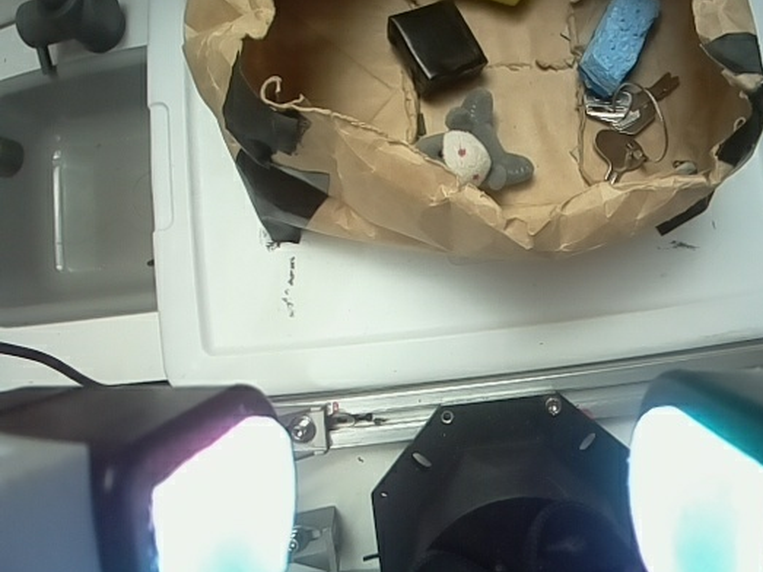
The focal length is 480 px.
Q: Relative to the black box at <436, 45>, is the white lid at <482, 307> up or down in the image?
A: down
Q: Does the black box at <436, 45> measure more than 4 inches in width?
A: No
